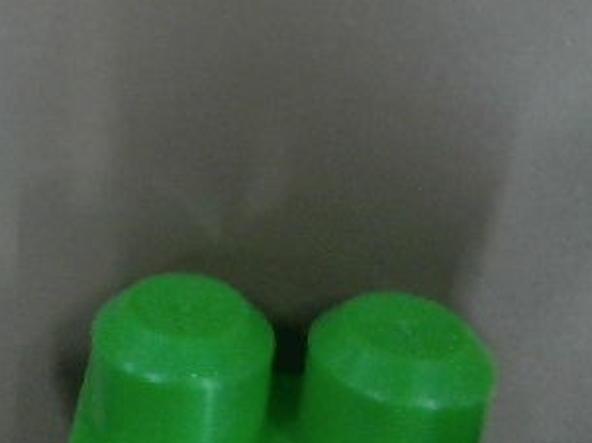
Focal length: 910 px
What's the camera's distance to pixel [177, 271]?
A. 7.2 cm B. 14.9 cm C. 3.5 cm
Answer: B. 14.9 cm
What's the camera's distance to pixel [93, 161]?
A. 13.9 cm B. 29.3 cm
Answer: A. 13.9 cm
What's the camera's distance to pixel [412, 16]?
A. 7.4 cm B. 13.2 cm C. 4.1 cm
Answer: B. 13.2 cm
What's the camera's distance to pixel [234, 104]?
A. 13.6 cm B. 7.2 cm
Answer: A. 13.6 cm
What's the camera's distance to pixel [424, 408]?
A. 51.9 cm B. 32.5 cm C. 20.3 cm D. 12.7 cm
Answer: D. 12.7 cm
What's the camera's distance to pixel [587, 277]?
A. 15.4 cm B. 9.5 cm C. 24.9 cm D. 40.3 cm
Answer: A. 15.4 cm
